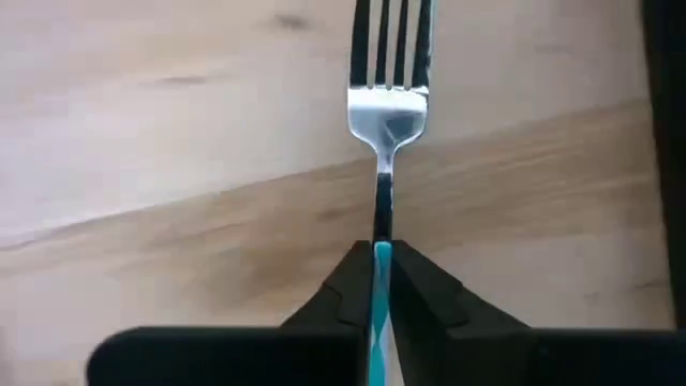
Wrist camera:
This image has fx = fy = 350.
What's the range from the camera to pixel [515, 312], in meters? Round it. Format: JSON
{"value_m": 0.13}
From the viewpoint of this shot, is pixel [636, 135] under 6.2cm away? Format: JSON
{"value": false}
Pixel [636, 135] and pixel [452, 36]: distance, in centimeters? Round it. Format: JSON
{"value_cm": 8}
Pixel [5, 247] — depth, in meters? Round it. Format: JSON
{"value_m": 0.12}
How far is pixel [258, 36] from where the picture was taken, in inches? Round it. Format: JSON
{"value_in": 5}
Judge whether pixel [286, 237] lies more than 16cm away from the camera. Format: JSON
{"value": false}
